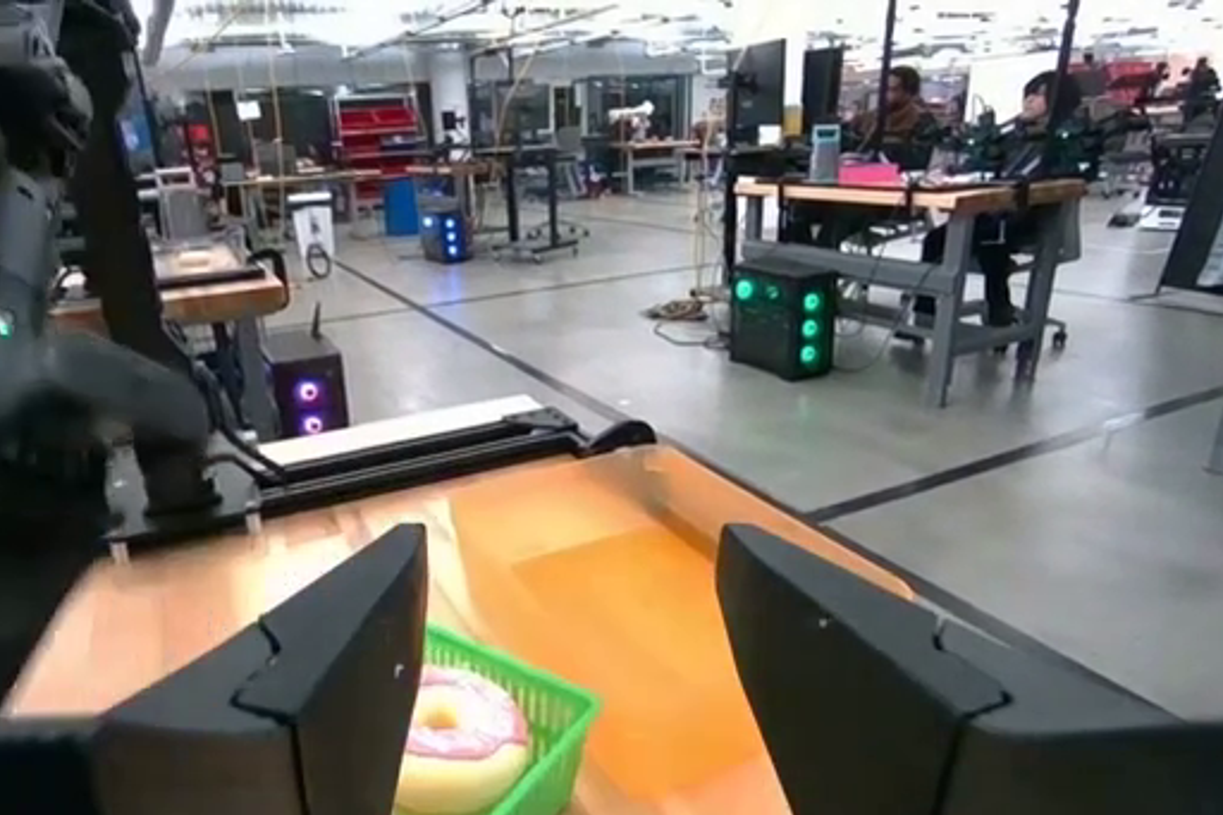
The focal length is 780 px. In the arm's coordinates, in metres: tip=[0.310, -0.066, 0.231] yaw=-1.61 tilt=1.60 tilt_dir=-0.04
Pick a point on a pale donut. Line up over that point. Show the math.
Pale donut: pixel (462, 734)
Spot straight below the gripper: below the picture
Gap right in the picture ≈ -0.044 m
Gap up in the picture ≈ 0.167 m
Picture right, in the arm's axes = (cos(yaw), sin(yaw)) = (cos(-1.61), sin(-1.61)) = (-0.039, -0.999)
Picture up, in the arm's axes = (-sin(yaw), cos(yaw)) = (0.999, -0.039)
Move = gap right * picture right + gap up * picture up = -0.044 * (-0.039, -0.999) + 0.167 * (0.999, -0.039) = (0.169, 0.037) m
Goal = tip + move = (0.310, -0.066) + (0.169, 0.037) = (0.479, -0.029) m
Distance to move = sqrt(0.169^2 + 0.037^2) = 0.173 m
Lined up before moving (within 0.02 m)? 0.173 >= 0.02, so no
